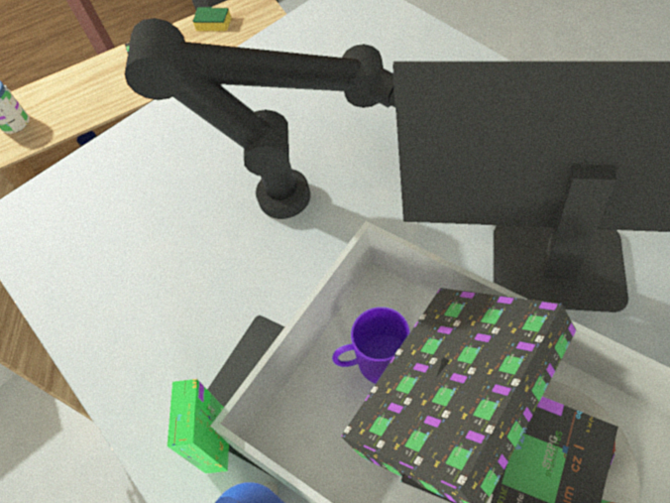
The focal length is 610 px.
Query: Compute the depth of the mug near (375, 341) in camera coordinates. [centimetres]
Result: 101.3 centimeters.
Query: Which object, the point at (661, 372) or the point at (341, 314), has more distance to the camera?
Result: The point at (341, 314).
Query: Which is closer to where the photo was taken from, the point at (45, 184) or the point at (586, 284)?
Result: The point at (586, 284).
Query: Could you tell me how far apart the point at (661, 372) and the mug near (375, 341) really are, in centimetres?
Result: 42.7 centimeters.
